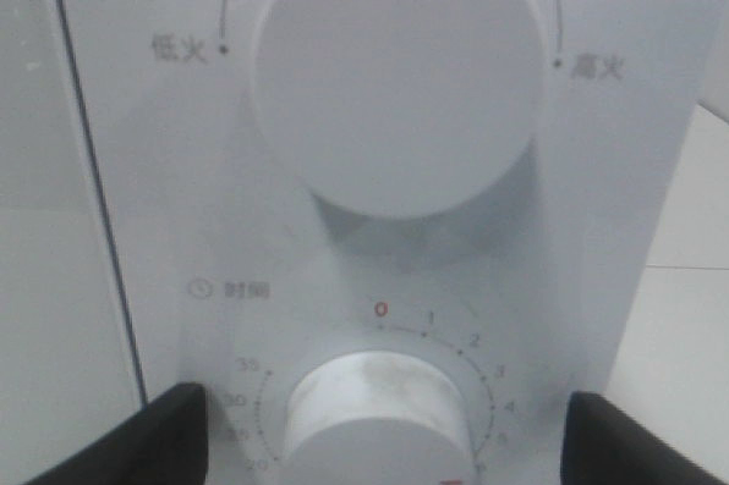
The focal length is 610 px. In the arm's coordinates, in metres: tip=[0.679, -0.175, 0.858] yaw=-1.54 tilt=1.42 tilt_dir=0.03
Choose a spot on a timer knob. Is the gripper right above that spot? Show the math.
Timer knob: at (373, 440)
Spot straight below the gripper: (392, 429)
Offset right in the picture ≈ -0.003 m
Offset up in the picture ≈ -0.013 m
Picture right, in the arm's axes = (cos(yaw), sin(yaw)) = (cos(-1.54), sin(-1.54)) = (0.031, -1.000)
Picture up, in the arm's axes = (-sin(yaw), cos(yaw)) = (1.000, 0.031)
Move = offset right * picture right + offset up * picture up = -0.003 * (0.031, -1.000) + (-0.013) * (1.000, 0.031) = (-0.013, 0.003) m
Goal = tip + move = (0.679, -0.175) + (-0.013, 0.003) = (0.666, -0.172) m
Length of the move = sqrt((-0.013)^2 + 0.003^2) = 0.013 m
Lined up (within 0.02 m)? 0.013 < 0.02, so yes
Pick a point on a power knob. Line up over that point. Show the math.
Power knob: at (398, 98)
Spot straight below the gripper: (392, 429)
Offset right in the picture ≈ 0.000 m
Offset up in the picture ≈ -0.014 m (measured in the arm's xy plane; from this camera angle, the point appears above the landing spot)
Picture right, in the arm's axes = (cos(yaw), sin(yaw)) = (cos(-1.54), sin(-1.54)) = (0.031, -1.000)
Picture up, in the arm's axes = (-sin(yaw), cos(yaw)) = (1.000, 0.031)
Move = offset right * picture right + offset up * picture up = 0.000 * (0.031, -1.000) + (-0.014) * (1.000, 0.031) = (-0.014, 0.000) m
Goal = tip + move = (0.679, -0.175) + (-0.014, 0.000) = (0.665, -0.175) m
Length of the move = sqrt((-0.014)^2 + 0.000^2) = 0.014 m
Already lined up (within 0.02 m)? 0.014 < 0.02, so yes
